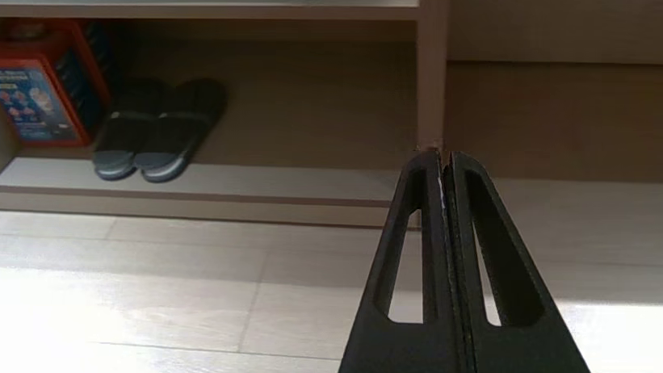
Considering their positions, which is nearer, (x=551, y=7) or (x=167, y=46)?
(x=551, y=7)

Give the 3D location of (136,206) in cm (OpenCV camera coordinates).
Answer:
(-35.2, 3.6, 101.4)

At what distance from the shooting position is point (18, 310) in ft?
3.053

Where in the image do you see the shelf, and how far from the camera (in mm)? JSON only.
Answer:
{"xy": [266, 175], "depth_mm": 968}

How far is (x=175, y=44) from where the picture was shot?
129.4 centimetres

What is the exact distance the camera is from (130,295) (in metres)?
0.919

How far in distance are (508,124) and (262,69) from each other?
0.550 m

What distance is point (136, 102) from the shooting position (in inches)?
43.32

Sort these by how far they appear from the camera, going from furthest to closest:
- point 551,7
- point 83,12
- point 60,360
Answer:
1. point 551,7
2. point 60,360
3. point 83,12

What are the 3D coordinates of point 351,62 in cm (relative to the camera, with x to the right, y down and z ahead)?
(4.8, -27.5, 117.7)

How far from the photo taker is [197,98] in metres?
1.098

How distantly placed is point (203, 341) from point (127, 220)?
1.029 feet

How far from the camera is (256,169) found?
98.1 cm

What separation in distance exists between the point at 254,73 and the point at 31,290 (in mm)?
590

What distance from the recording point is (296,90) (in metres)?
1.130

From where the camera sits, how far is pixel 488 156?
1.017 m

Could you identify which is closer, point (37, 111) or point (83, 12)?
point (83, 12)

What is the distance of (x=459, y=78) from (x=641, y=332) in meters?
0.658
